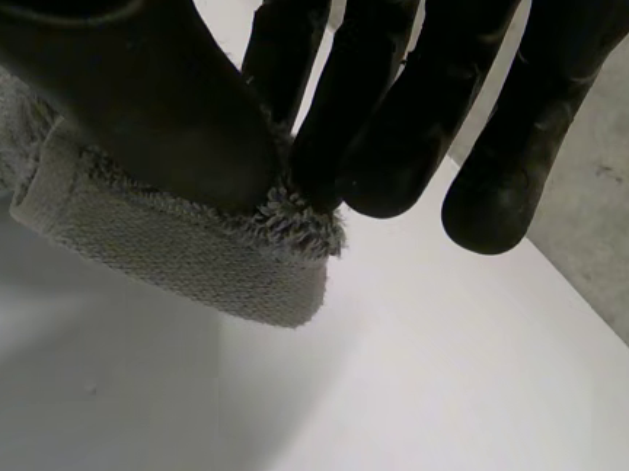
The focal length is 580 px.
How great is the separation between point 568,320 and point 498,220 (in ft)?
1.631

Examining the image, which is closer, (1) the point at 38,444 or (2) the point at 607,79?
(1) the point at 38,444

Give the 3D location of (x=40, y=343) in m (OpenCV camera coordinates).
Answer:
(-0.089, 0.035, 0.182)

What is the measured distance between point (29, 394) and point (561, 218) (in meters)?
0.595

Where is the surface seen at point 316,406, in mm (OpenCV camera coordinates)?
(1, 74, 246)

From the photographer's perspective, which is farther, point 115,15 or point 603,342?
point 603,342

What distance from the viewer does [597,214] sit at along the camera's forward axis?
0.621m

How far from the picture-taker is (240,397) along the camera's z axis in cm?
22.3

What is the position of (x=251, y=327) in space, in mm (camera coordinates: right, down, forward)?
(-28, 41, 253)

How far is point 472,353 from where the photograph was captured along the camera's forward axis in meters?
0.368

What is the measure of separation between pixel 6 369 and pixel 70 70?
5.31 inches

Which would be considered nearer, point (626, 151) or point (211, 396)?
point (211, 396)

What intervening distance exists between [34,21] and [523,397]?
382 mm

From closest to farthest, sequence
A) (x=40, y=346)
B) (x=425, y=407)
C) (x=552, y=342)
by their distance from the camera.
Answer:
1. (x=40, y=346)
2. (x=425, y=407)
3. (x=552, y=342)

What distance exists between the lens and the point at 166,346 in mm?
216

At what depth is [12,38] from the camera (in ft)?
0.202

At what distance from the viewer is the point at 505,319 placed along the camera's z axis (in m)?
0.444

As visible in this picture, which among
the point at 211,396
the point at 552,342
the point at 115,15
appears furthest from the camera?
the point at 552,342

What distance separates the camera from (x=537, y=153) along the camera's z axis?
0.112 m

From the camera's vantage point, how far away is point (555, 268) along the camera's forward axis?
0.655m

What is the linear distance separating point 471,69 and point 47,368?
15.1 centimetres

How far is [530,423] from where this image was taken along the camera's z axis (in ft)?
1.186

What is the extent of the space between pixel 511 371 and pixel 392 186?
32.1 centimetres
